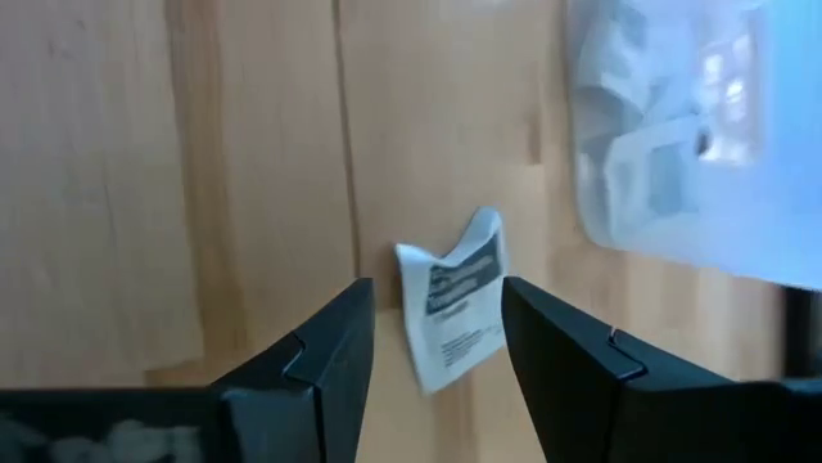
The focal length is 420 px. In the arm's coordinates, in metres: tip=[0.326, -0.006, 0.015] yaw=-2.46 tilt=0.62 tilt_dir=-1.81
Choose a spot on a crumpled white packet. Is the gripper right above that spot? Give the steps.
Crumpled white packet: pixel (451, 302)
Where the gripper would land: (397, 286)
Offset right in the image ~ 0.021 m
Offset up in the image ~ -0.008 m
Image right, in the arm's axes = (cos(yaw), sin(yaw)) = (cos(-2.46), sin(-2.46)) = (-0.777, -0.630)
Image up, in the arm's axes = (-sin(yaw), cos(yaw)) = (0.630, -0.777)
Move = offset right * image right + offset up * image up = 0.021 * (-0.777, -0.630) + (-0.008) * (0.630, -0.777) = (-0.021, -0.007) m
Target = tip + move = (0.326, -0.006) + (-0.021, -0.007) = (0.305, -0.013) m
Distance to move = sqrt((-0.021)**2 + (-0.007)**2) = 0.022 m
Lined up (within 0.02 m)? 0.022 >= 0.02, so no
